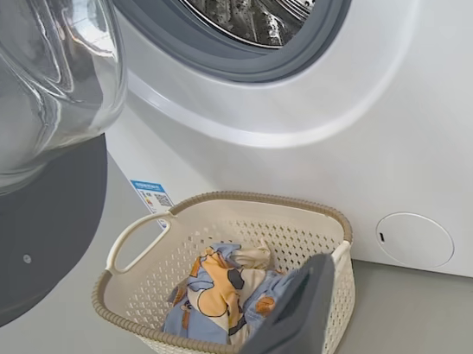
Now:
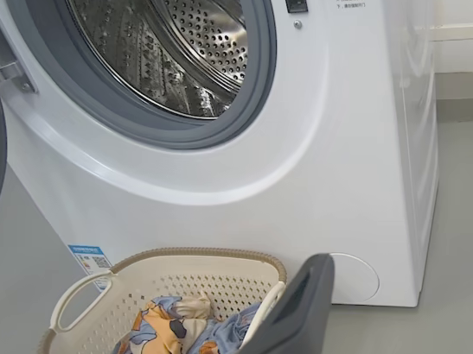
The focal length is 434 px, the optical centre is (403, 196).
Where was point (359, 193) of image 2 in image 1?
[444, 146]
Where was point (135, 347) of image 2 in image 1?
[192, 294]
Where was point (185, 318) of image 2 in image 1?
[244, 267]
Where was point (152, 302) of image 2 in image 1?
[211, 248]
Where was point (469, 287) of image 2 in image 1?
out of view
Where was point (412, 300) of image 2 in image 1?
out of view
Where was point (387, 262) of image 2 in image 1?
[468, 227]
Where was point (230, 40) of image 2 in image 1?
out of view
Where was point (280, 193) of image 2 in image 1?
[351, 140]
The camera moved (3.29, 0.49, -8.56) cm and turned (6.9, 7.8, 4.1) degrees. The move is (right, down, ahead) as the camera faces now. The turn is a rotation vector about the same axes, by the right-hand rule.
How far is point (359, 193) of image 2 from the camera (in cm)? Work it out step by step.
Match in image 1: (444, 146)
Lens distortion: small
Corrected for the turn = (444, 146) rotated by (-6.9, -7.8, -4.1) degrees = (383, 198)
Shift in x = 383 − 359 = 24 px
Pixels from centre = 383 − 403 = -20 px
Depth = (focal length × move right − pixels from centre × move ahead) ÷ shift = (434 × 3.29 − (-20) × (-8.56)) ÷ 24 = (1427.86 − 171.2) ÷ 24 = 1256.66 ÷ 24 = 52.4 cm
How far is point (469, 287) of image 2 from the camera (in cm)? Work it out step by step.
Match in image 1: out of view, so can't triangulate
Depth ≈ 69.2 cm
